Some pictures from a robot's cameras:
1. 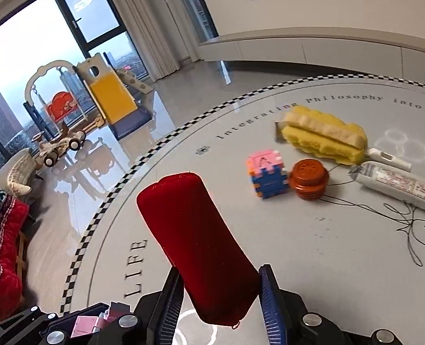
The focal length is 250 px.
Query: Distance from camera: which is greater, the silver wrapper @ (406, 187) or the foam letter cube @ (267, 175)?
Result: The foam letter cube
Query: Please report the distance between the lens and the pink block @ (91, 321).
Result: Approx. 11.1 cm
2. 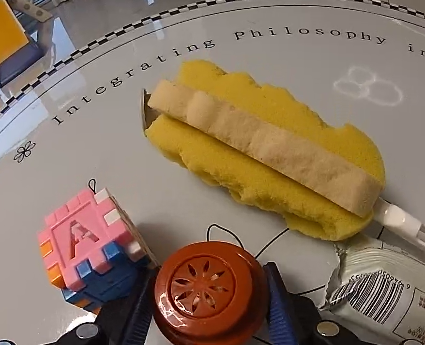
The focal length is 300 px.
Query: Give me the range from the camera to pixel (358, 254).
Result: Approx. 11.1 cm
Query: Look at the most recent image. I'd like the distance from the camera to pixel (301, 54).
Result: Approx. 23.2 cm
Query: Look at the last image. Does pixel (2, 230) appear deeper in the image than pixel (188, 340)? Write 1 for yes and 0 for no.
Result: 1
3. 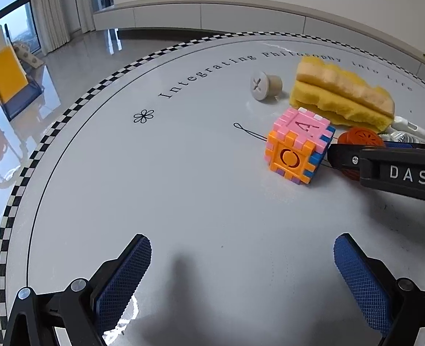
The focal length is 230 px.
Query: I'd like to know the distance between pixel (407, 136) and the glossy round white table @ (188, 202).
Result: Approx. 21.3 cm
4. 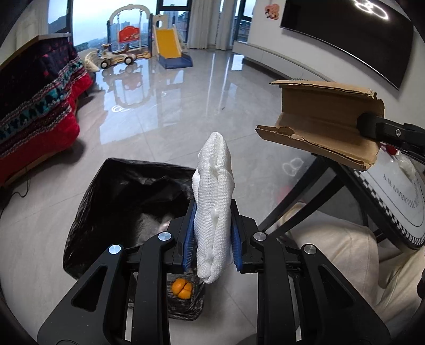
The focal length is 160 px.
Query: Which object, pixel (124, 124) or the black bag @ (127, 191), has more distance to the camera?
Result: Pixel (124, 124)
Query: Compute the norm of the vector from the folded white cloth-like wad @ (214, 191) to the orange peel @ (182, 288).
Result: Approx. 40.9 cm
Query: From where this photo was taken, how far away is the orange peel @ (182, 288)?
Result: Approx. 34.5 cm
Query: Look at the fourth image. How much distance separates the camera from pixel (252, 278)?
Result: Approx. 42.7 cm
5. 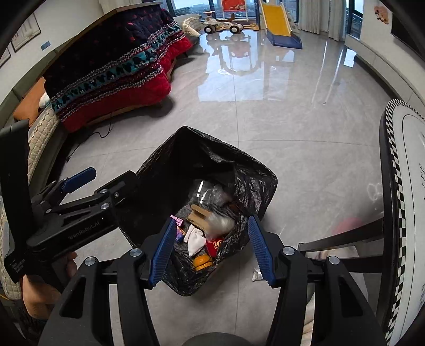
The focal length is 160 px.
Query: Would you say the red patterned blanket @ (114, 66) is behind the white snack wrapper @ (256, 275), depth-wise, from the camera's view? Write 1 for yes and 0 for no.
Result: 1
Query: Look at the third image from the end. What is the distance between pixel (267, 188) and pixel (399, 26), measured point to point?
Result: Approx. 145.3 cm
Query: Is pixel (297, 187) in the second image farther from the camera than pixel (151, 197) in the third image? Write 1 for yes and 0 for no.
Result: 0
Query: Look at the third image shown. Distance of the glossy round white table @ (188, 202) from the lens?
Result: Approx. 15.7 cm
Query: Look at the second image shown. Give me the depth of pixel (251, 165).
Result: Approx. 12.1 cm
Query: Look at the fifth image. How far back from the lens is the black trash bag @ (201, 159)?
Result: Approx. 49.8 cm
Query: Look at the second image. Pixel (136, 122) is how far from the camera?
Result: Approx. 20.9 cm
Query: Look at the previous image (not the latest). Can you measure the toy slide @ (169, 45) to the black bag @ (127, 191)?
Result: Approx. 227.9 cm
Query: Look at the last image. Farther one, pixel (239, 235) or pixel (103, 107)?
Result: Pixel (103, 107)
